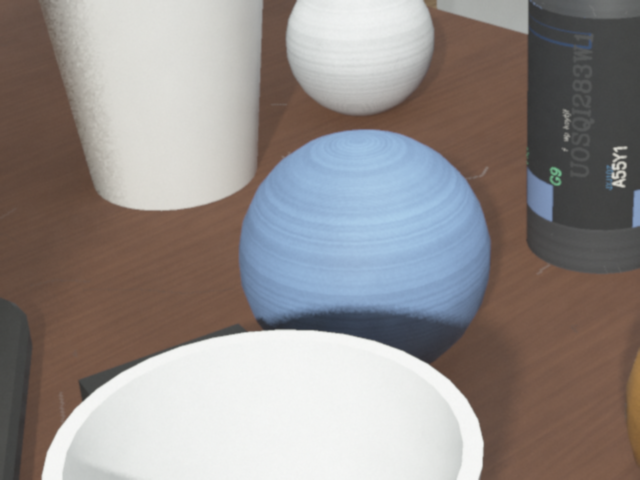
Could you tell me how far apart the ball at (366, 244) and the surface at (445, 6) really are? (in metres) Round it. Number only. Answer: 2.67
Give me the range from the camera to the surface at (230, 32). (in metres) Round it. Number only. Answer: 0.44
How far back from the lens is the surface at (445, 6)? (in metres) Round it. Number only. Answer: 2.93
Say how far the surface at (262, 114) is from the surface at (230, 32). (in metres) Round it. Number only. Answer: 0.10
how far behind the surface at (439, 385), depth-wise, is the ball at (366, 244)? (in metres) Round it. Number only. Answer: 0.10
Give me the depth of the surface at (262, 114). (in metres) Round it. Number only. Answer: 0.54
